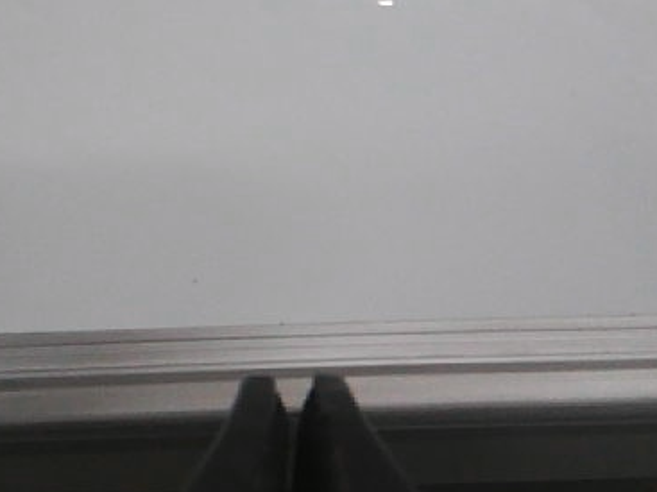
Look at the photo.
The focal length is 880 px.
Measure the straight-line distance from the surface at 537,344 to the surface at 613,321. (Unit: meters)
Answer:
0.017 meters
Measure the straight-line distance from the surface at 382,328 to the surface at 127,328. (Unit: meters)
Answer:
0.055 meters
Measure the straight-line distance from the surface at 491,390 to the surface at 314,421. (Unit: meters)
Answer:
0.091 meters
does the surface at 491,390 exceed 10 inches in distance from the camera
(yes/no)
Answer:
no
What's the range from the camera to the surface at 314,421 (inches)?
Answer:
4.0 inches
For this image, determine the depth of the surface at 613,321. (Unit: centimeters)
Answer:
19.2 centimeters
